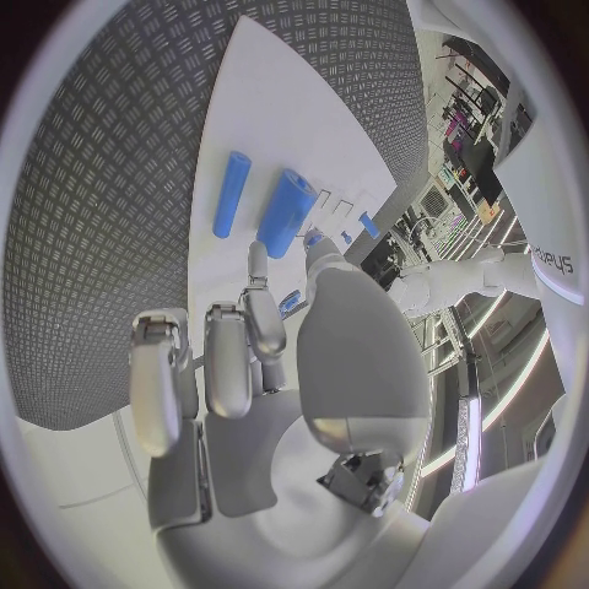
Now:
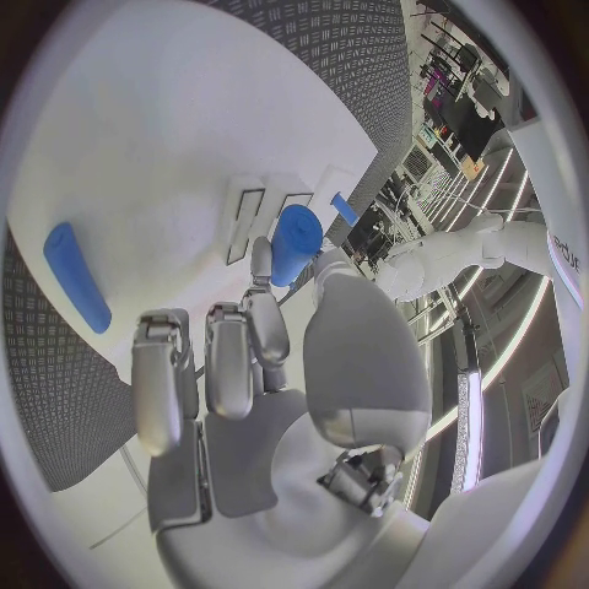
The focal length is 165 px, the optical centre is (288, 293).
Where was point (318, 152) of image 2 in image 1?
[357, 178]
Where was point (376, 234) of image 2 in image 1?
[389, 267]
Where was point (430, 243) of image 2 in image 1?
[436, 268]
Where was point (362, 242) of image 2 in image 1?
[375, 272]
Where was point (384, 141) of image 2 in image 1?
[401, 175]
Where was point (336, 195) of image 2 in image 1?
[364, 214]
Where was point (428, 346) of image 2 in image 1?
[433, 381]
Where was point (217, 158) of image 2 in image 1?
[311, 165]
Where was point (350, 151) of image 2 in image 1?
[377, 181]
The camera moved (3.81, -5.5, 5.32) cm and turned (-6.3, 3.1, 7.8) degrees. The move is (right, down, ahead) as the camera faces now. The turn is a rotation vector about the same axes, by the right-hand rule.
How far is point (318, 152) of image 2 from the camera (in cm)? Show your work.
Match in image 1: (357, 178)
Lens distortion: too large to triangulate
Estimated depth ≈ 13.0 cm
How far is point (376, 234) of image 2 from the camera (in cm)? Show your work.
Match in image 1: (389, 267)
Lens distortion: too large to triangulate
Estimated depth ≈ 153.2 cm
